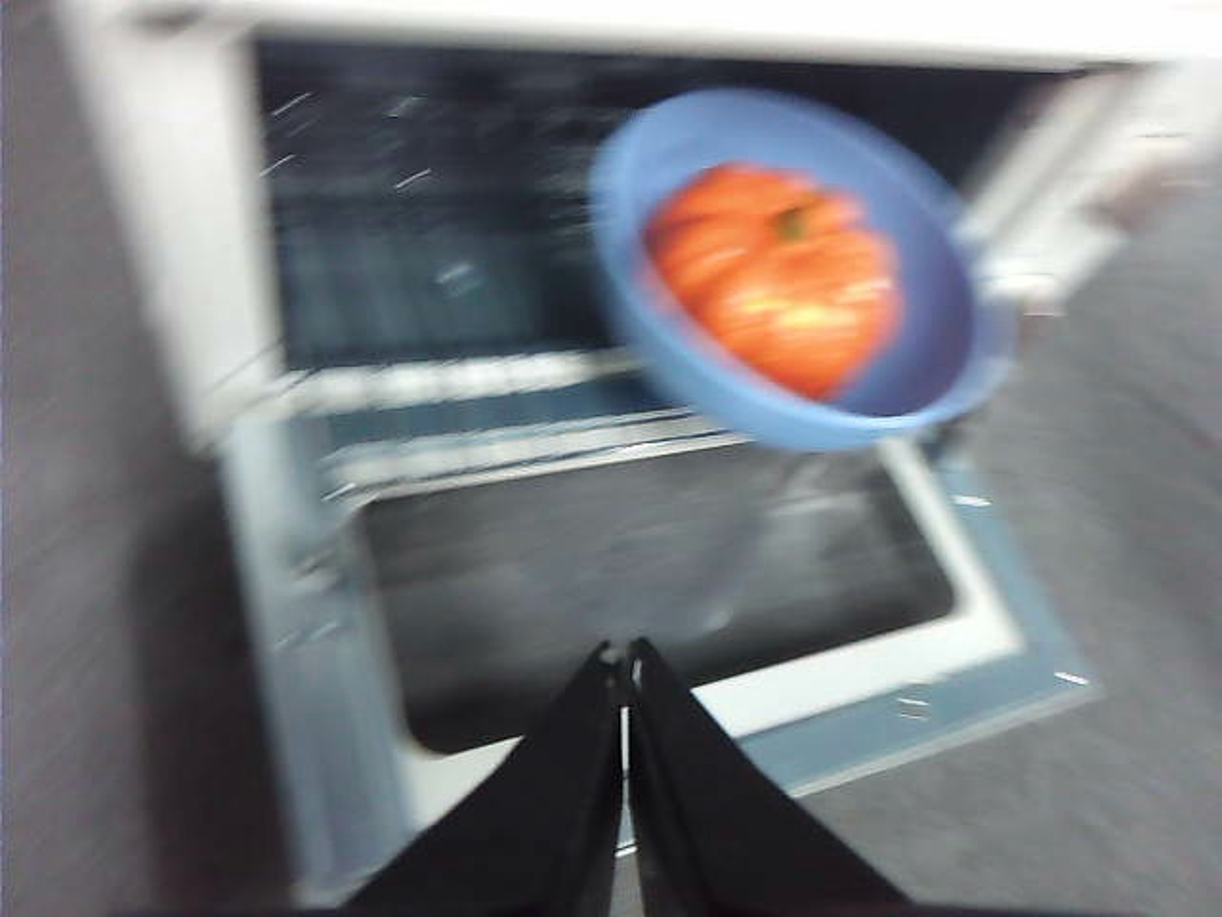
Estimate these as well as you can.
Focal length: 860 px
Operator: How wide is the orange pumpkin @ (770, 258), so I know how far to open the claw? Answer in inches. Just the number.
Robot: 3.2
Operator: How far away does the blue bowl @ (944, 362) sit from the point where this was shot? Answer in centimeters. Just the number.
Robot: 28.7
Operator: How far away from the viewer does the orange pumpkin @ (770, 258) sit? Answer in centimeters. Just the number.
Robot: 26.8
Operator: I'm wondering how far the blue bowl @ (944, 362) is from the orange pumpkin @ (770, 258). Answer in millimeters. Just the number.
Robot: 70
